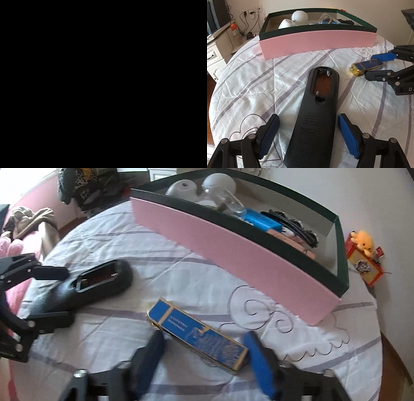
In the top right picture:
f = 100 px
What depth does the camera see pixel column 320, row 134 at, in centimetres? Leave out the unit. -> 9.0
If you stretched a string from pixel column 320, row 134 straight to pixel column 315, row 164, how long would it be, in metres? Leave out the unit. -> 0.031
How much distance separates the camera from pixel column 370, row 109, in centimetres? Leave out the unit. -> 11.9
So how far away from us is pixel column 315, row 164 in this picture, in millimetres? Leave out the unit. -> 69
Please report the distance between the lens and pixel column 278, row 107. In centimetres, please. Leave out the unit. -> 12.1
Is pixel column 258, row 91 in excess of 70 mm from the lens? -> Yep
